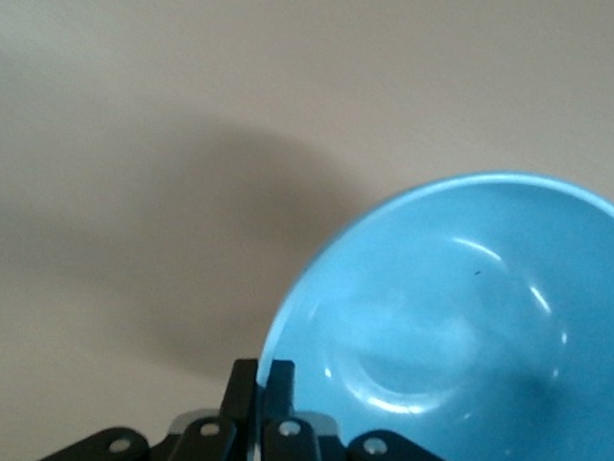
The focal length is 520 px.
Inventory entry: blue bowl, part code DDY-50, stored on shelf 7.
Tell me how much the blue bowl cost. I can't tell the bowl's price from the photo.
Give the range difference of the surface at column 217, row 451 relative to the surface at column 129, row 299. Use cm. -16.0 cm
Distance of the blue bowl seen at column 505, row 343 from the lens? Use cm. 18.8 cm
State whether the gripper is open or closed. Closed, on the bowl's rim
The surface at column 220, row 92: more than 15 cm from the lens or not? yes
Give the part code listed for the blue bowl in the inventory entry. The part code listed for the blue bowl is DDY-50.
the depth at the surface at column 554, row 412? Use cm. 18.0 cm
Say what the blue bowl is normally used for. Holding or serving food
